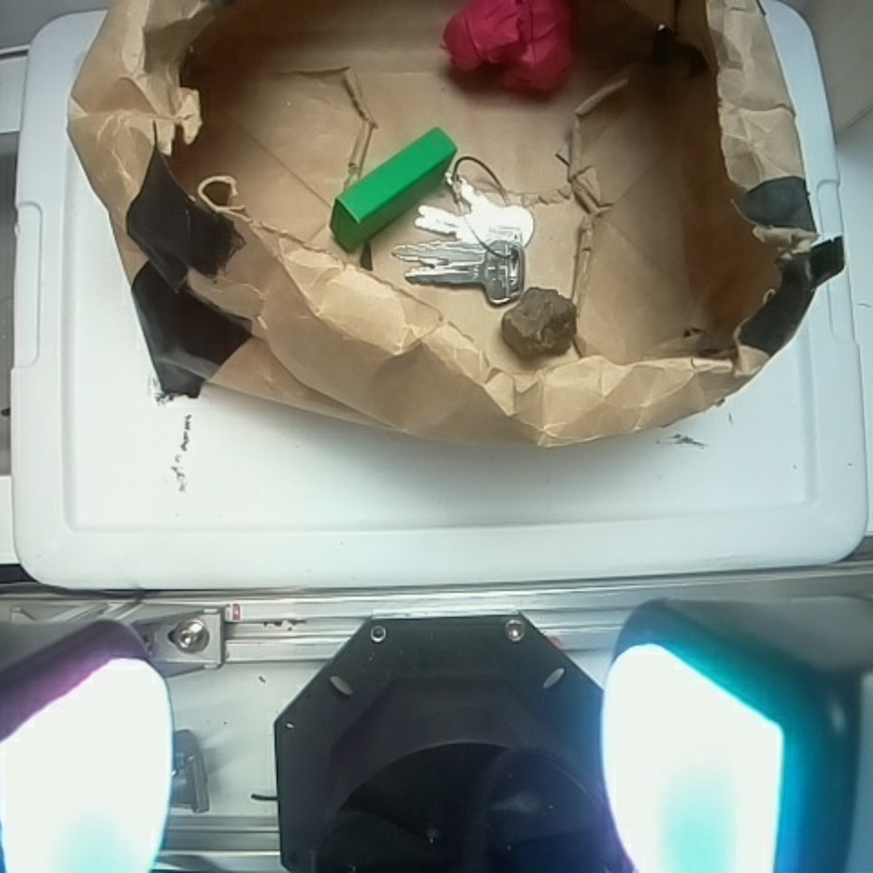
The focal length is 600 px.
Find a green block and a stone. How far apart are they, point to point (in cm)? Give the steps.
Green block: pixel (408, 177), depth ≈ 28.5 cm
Stone: pixel (537, 328), depth ≈ 27.2 cm
Gap in the image plane ≈ 9.5 cm
Depth gap = 28.5 - 27.2 = 1.3 cm
Total distance = √(gap in the image plane² + depth gap²) = √(9.5² + 1.3²) = 9.6 cm
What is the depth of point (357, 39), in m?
0.306
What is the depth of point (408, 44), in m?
0.306
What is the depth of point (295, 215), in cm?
30.1
